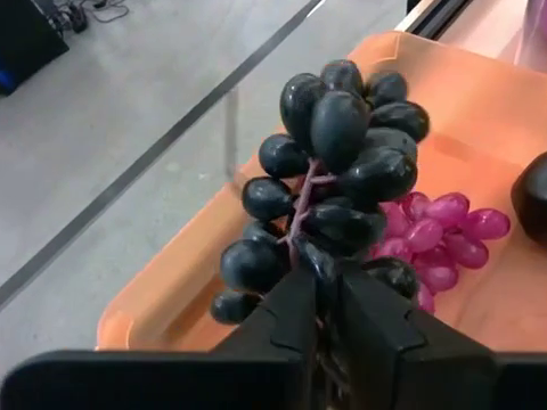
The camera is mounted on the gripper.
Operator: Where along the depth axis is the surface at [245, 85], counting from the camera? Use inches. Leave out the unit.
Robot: 65.7
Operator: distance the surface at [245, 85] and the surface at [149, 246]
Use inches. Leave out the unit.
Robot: 32.3
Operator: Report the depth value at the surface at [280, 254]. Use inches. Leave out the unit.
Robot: 4.5
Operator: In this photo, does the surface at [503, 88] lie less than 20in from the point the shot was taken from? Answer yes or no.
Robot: yes
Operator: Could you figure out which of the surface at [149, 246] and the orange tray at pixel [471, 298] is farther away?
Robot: surface at [149, 246]
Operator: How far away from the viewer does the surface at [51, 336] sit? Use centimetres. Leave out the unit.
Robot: 125.5
